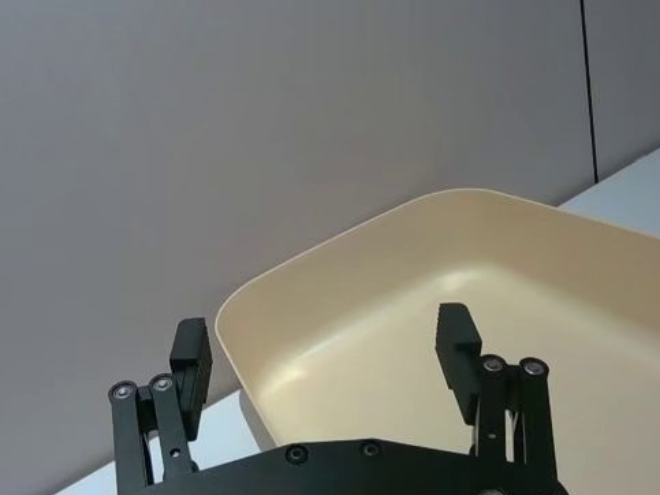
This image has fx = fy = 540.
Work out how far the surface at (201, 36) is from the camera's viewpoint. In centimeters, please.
Roughly 33.1 cm from the viewpoint.
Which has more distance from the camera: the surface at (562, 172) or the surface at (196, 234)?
Looks like the surface at (562, 172).
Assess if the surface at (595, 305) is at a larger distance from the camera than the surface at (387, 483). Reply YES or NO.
YES
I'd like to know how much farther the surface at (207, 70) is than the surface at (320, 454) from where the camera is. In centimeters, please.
The gap is 21.3 cm.
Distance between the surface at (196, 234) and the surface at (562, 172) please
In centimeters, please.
It's about 36.7 cm.
